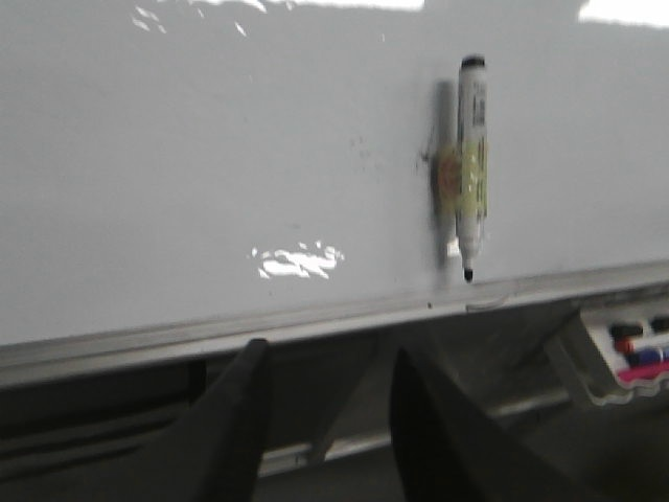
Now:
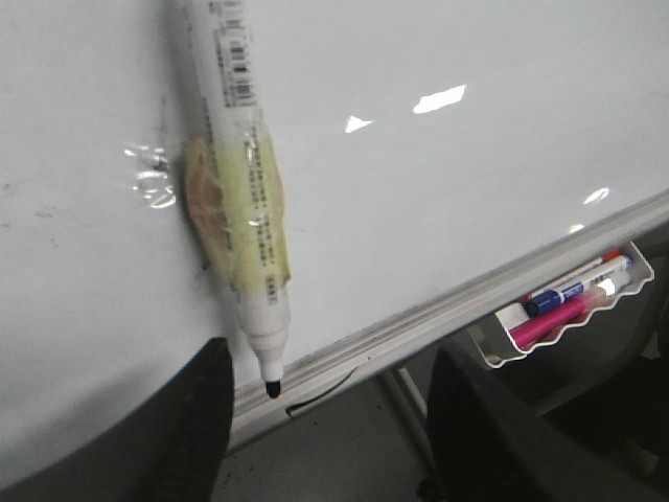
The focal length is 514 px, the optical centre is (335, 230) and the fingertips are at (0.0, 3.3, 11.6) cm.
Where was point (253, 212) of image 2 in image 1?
[476, 176]
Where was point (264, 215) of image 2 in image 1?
[481, 178]
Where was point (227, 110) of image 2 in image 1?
[473, 128]
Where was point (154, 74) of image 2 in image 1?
[432, 115]
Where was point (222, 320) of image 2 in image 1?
[437, 244]
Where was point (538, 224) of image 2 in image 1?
[637, 241]
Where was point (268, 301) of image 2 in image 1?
[476, 220]
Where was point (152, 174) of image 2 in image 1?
[422, 161]
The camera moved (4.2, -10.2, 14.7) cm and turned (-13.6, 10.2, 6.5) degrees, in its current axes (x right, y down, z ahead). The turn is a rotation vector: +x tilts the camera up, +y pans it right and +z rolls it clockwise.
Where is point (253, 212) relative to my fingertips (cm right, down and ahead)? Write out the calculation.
Match in image 1: (476, 176)
Lens distortion: small
Corrected for the turn = (476, 176) rotated by (13.6, -10.2, -6.5) degrees = (372, 40)
Disparity in y = 40 - 212 = -172 px
Pixels from centre = 40 - 230 = -190 px
Depth = (focal length × move down - pixels from centre × move ahead) / disparity = (514 × (-10.2) - (-190) × 14.7) / (-172) = (-5242.8 - (-2793)) / (-172) = -2449.8 / (-172) = 14.2 cm
Right of the camera = (x - centre x) × depth / focal length = (253 - 335) × 14.2 / 514 = -2.3 cm
Down from the camera = (y - centre y) × depth / focal length = (212 - 230) × 14.2 / 514 = -0.5 cm
From the fingertips = (right, down, depth) - fingertips = (-2.3, -0.5, 14.2) - (0.0, 3.3, 11.6) = (-2.3, -3.8, 2.6) cm
If I closed now, would that point be between the fingertips? no
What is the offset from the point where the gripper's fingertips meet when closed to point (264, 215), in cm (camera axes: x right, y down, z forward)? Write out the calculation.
Match in image 1: (481, 178)
Lens distortion: small
Corrected for the turn = (481, 178) rotated by (13.6, -10.2, -6.5) degrees = (377, 41)
Disparity in y = 41 - 215 = -174 px
Pixels from centre = 41 - 230 = -189 px
Depth = (focal length × move down - pixels from centre × move ahead) / disparity = (514 × (-10.2) - (-189) × 14.7) / (-174) = (-5242.8 - (-2778.3)) / (-174) = -2464.5 / (-174) = 14.2 cm
Right of the camera = (x - centre x) × depth / focal length = (264 - 335) × 14.2 / 514 = -2.0 cm
Down from the camera = (y - centre y) × depth / focal length = (215 - 230) × 14.2 / 514 = -0.4 cm
From the fingertips = (right, down, depth) - fingertips = (-2.0, -0.4, 14.2) - (0.0, 3.3, 11.6) = (-2.0, -3.7, 2.6) cm
If I closed now, would that point be between the fingertips? no
